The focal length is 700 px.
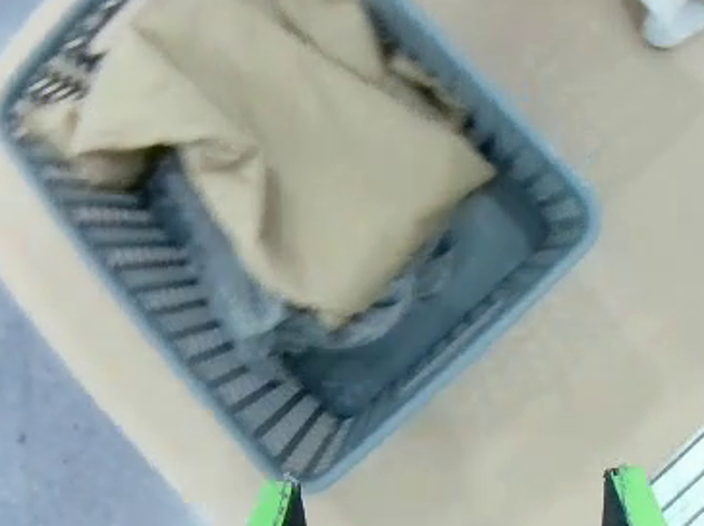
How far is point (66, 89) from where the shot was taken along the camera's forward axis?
42.8 centimetres

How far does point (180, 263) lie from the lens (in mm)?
470

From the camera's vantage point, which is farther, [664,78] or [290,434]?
[664,78]

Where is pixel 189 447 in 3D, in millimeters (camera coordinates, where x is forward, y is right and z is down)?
(499, -122, 136)

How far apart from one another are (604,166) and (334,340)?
8.40 inches

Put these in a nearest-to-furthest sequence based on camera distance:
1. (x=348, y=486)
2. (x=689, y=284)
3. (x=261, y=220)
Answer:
1. (x=261, y=220)
2. (x=689, y=284)
3. (x=348, y=486)

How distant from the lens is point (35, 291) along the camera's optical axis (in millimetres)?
519

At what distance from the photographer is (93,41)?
0.412m

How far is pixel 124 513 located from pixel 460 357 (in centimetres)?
139.2

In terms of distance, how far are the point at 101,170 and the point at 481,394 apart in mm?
286

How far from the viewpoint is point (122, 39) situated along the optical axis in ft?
1.238

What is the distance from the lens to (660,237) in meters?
0.441

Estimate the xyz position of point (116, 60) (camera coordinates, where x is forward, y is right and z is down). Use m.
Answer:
(0.374, -0.136, -0.115)

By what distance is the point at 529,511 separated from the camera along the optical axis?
45.9cm

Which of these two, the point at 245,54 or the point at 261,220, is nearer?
the point at 261,220

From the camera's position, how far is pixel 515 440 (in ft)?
1.508

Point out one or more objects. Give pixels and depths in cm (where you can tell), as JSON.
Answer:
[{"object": "basket", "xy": [556, 201]}, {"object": "dark grey garment", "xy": [440, 289], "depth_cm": 45.9}, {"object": "khaki-tan garment", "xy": [278, 143], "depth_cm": 38.7}]

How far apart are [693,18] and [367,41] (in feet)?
0.742
